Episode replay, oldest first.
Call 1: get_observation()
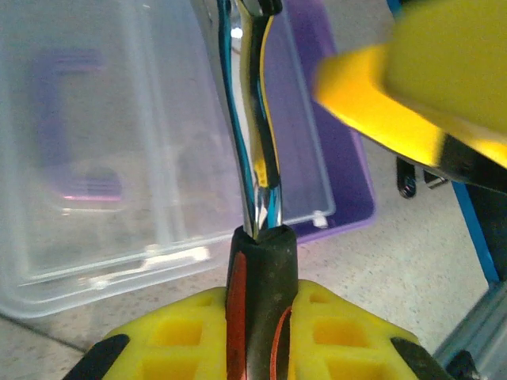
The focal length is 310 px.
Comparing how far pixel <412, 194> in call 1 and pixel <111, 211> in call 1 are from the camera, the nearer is pixel <111, 211> in call 1.
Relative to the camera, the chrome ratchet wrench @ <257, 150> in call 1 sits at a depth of 6.8 centimetres.
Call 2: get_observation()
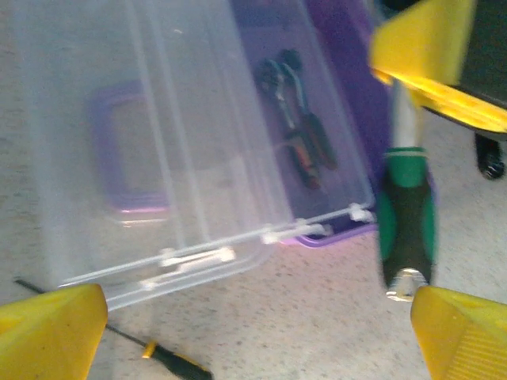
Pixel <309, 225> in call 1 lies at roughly 27.9 centimetres from the camera.
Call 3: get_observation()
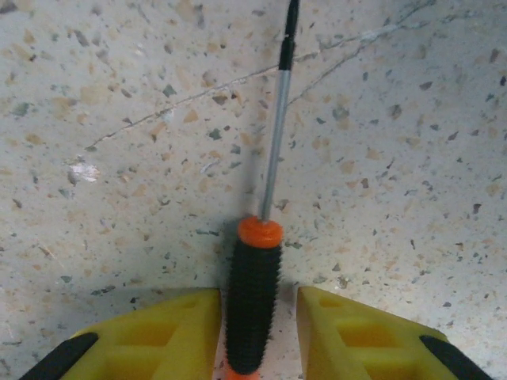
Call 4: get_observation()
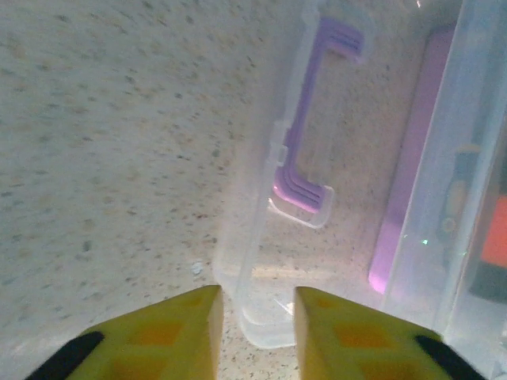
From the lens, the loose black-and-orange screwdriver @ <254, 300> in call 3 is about 8.1 centimetres away.
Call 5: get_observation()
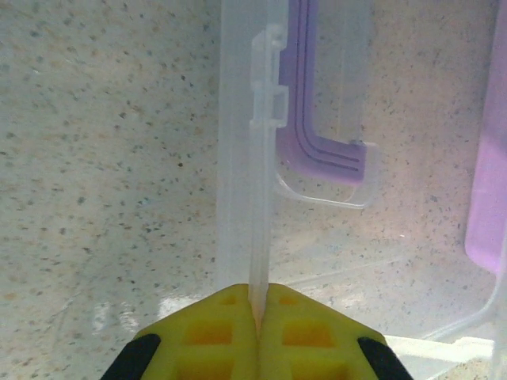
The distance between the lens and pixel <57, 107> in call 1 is 24.9 centimetres.
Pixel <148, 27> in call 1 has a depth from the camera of 30.6 centimetres.
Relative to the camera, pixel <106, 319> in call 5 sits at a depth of 17.0 centimetres.
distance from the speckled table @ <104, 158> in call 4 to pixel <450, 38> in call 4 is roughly 28.6 centimetres
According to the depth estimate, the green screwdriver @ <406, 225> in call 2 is 12.8 centimetres from the camera.
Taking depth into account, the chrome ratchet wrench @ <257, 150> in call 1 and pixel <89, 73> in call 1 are 26.3 centimetres apart.
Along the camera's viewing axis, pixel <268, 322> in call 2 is 28.7 centimetres out.
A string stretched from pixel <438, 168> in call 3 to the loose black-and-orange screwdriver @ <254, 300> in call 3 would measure 6.1 centimetres.
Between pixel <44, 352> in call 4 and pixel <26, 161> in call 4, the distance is 9.5 centimetres.
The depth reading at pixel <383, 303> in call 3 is 9.9 centimetres.
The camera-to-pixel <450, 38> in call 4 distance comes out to 25.8 centimetres.
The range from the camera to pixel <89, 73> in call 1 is 26.7 centimetres.
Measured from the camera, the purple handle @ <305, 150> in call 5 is 17.8 centimetres away.
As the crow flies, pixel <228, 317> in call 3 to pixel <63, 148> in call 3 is 6.2 centimetres.
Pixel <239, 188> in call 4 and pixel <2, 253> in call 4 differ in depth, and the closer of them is pixel <2, 253> in call 4.
